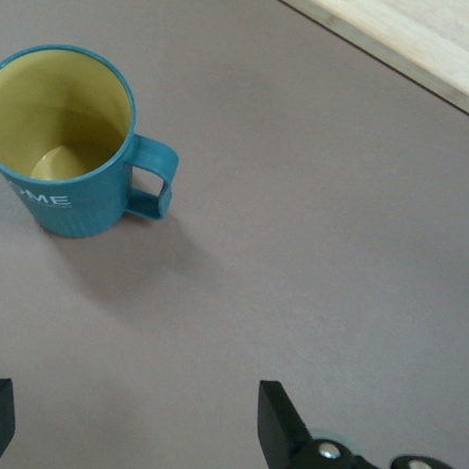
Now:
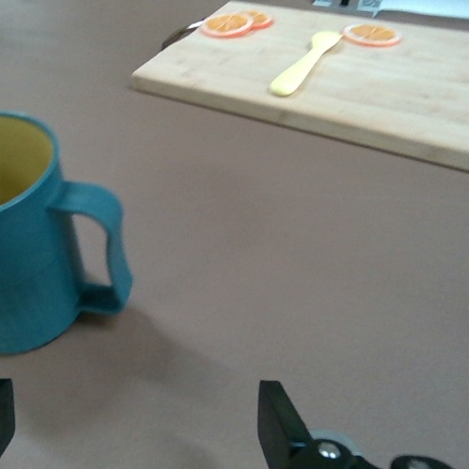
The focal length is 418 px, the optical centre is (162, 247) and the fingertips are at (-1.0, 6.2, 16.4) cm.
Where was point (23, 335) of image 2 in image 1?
[85, 229]
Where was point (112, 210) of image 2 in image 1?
[172, 167]
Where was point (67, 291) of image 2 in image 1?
[121, 203]
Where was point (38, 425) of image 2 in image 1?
[93, 291]
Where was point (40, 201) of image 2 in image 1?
[120, 161]
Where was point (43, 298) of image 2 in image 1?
[105, 211]
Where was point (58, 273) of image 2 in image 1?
[119, 195]
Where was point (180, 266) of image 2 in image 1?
[208, 178]
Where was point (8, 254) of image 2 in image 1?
[91, 194]
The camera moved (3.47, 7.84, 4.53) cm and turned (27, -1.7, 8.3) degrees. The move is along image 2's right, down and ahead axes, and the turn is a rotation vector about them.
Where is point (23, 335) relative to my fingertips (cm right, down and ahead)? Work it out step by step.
Same point in image 1: (85, 229)
Lens distortion: small
Without the rotation = (85, 229) rotated by (-27, 1.7, -8.3) degrees = (104, 449)
Disparity in y = 449 - 335 = 114 px
Pixels from centre = 449 - 247 = 202 px
Depth = (focal length * move down - pixels from centre * move ahead) / disparity = (418 * 7.84 - 202 * 4.53) / 114 = (3277.12 - 915.06) / 114 = 2362.06 / 114 = 20.7 cm
Right of the camera = (x - centre x) * depth / focal length = (23 - 162) * 20.7 / 418 = -6.9 cm
Down from the camera = (y - centre y) * depth / focal length = (335 - 247) * 20.7 / 418 = 4.4 cm
Offset = (right, down, depth) - fingertips = (-6.9, 4.4, 20.7) - (-1.0, 6.2, 16.4) = (-5.9, -1.8, 4.3) cm
Between the fingers? no
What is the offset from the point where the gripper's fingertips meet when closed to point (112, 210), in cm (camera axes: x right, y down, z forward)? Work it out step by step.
Same point in image 1: (172, 167)
Lens distortion: small
Without the rotation = (172, 167) rotated by (-27, 1.7, -8.3) degrees = (188, 366)
Disparity in y = 366 - 210 = 156 px
Pixels from centre = 366 - 247 = 119 px
Depth = (focal length * move down - pixels from centre * move ahead) / disparity = (418 * 7.84 - 119 * 4.53) / 156 = (3277.12 - 539.07) / 156 = 2738.05 / 156 = 17.6 cm
Right of the camera = (x - centre x) * depth / focal length = (112 - 162) * 17.6 / 418 = -2.1 cm
Down from the camera = (y - centre y) * depth / focal length = (210 - 247) * 17.6 / 418 = -1.6 cm
Offset = (right, down, depth) - fingertips = (-2.1, -1.6, 17.6) - (-1.0, 6.2, 16.4) = (-1.1, -7.8, 1.2) cm
Between the fingers? no
